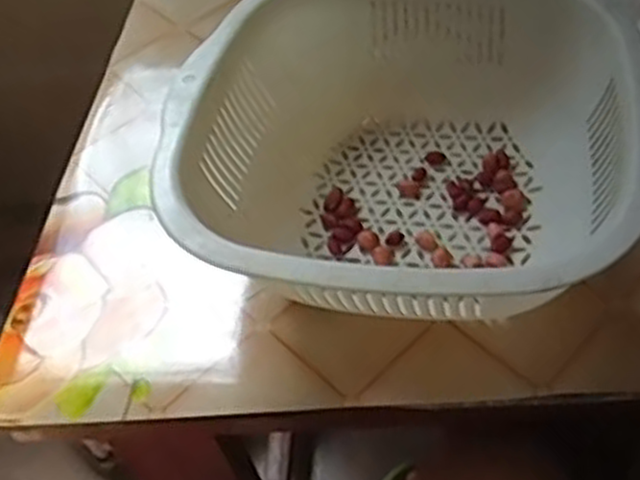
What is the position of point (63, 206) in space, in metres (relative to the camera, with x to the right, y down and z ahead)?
(-0.170, -0.025, 0.540)

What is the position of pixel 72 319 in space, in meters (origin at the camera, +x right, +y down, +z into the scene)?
(-0.143, 0.044, 0.480)

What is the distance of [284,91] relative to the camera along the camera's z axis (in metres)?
0.502

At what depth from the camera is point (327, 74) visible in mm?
521

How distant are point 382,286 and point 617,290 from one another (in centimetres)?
17.9

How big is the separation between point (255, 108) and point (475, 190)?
15.2 centimetres

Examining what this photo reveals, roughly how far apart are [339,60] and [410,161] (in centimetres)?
8.7

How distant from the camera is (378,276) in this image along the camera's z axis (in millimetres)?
343

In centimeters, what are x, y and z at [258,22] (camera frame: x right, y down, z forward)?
(-3.9, -14.0, 47.8)

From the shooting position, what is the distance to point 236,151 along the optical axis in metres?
0.467

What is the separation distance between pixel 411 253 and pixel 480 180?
0.071m

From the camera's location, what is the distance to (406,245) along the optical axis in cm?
47.5

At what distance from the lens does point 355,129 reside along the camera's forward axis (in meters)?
0.542

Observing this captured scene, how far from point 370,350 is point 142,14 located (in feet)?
1.272

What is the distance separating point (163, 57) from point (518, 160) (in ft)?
1.019

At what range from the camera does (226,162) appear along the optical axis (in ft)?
1.508

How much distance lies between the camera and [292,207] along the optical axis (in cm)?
49.8

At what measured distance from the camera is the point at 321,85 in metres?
0.521
